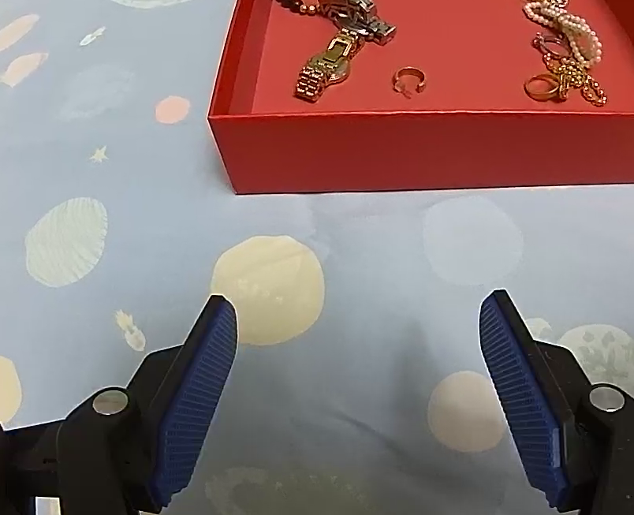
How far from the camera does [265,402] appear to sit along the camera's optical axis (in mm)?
171

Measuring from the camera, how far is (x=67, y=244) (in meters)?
0.21

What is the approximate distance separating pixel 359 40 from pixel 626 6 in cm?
18.0

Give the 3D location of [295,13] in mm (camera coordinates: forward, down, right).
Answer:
(269, -146, -15)

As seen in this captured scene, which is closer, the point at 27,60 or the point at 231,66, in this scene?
the point at 231,66

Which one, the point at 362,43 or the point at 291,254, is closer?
the point at 291,254

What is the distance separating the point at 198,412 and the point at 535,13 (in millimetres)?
293

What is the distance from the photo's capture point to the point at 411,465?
15.6 centimetres

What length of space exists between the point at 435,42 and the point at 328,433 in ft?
0.69

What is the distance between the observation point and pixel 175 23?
0.908 ft

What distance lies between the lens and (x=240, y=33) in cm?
20.6

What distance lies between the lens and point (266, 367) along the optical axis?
177 mm

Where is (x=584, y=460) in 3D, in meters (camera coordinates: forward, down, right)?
(0.066, 0.035, 0.042)

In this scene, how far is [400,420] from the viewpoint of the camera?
164mm

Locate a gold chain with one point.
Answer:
[583, 83]

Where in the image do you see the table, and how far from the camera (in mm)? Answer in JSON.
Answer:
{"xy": [43, 222], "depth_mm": 214}

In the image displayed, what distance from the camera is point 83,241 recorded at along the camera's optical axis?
208 mm

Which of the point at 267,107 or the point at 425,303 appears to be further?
the point at 267,107

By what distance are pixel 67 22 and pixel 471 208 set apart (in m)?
0.30
